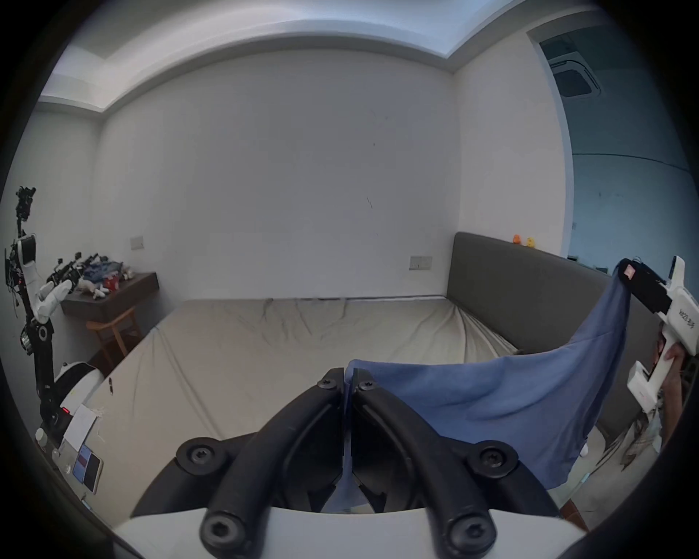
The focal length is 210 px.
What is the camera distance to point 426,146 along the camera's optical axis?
3.774ft

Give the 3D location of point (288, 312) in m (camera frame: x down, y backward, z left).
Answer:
(0.189, -1.190, 0.365)

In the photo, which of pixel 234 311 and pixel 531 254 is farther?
pixel 234 311

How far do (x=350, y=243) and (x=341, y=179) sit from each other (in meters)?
0.40

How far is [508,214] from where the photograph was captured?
887 mm

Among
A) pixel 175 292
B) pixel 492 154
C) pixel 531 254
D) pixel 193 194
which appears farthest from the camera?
pixel 175 292

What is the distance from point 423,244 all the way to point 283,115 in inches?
50.26

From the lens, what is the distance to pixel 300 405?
70mm

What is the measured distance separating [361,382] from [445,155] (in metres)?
1.57

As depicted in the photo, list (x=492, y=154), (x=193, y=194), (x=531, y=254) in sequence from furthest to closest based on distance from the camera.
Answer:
(x=193, y=194) > (x=492, y=154) > (x=531, y=254)

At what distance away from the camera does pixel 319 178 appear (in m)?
1.15

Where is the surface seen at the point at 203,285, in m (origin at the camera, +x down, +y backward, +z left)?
(0.034, -1.243, 1.042)

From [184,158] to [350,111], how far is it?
1162mm

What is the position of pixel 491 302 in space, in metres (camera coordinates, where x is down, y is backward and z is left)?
(0.127, -1.001, -0.805)

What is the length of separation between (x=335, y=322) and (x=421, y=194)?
0.98 m

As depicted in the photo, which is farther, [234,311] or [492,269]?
[234,311]

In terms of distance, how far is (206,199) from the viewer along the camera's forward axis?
1.08 metres

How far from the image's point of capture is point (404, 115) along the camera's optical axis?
106.8 cm

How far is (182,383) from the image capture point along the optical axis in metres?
0.56

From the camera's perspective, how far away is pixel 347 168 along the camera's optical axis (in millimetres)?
1154

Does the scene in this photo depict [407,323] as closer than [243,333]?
No

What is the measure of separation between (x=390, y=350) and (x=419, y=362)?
5.74 inches

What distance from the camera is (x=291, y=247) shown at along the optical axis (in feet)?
4.14
